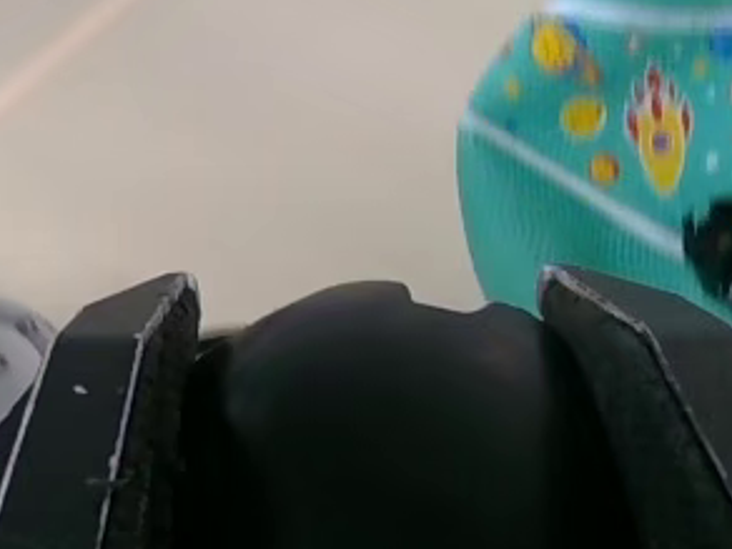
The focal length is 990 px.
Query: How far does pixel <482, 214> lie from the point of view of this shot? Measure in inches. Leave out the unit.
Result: 11
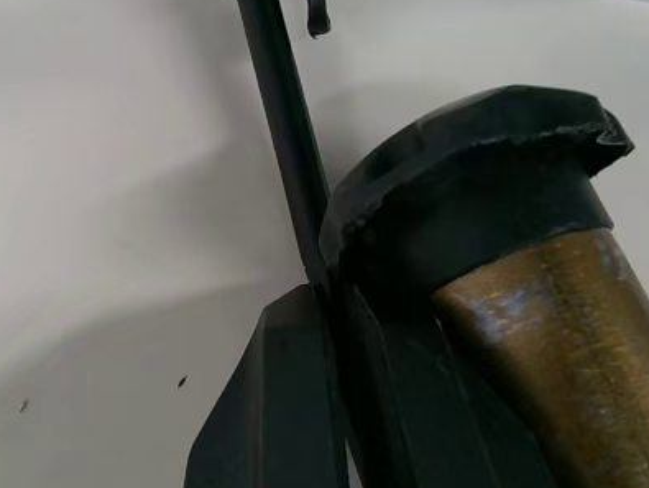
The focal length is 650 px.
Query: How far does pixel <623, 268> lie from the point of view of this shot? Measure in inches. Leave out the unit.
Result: 3
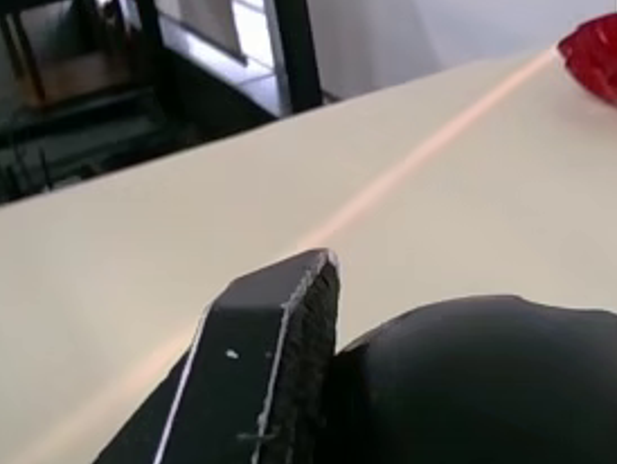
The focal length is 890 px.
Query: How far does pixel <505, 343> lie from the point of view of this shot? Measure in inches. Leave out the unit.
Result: 3
